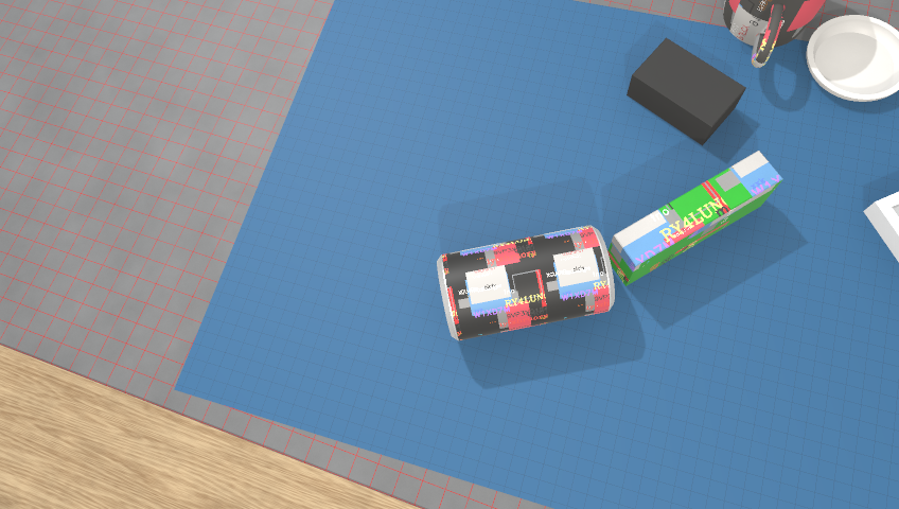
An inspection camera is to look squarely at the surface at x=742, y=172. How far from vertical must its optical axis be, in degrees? 0°
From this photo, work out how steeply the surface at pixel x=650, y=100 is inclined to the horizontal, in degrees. 90°
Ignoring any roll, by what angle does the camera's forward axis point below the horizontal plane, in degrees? 70°
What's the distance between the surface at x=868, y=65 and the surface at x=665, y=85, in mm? 182 mm
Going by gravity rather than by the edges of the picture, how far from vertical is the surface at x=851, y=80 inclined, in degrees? 90°
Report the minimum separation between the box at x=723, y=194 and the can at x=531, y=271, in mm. 9 mm
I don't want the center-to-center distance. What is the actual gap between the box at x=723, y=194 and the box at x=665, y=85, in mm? 40 mm
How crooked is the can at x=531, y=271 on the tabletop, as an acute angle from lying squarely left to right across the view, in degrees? 10°
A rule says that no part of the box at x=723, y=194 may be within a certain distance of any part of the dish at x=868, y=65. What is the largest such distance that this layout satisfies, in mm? 108 mm
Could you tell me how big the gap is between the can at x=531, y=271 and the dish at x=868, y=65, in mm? 239 mm
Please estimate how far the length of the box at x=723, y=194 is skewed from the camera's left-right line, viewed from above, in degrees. 30°
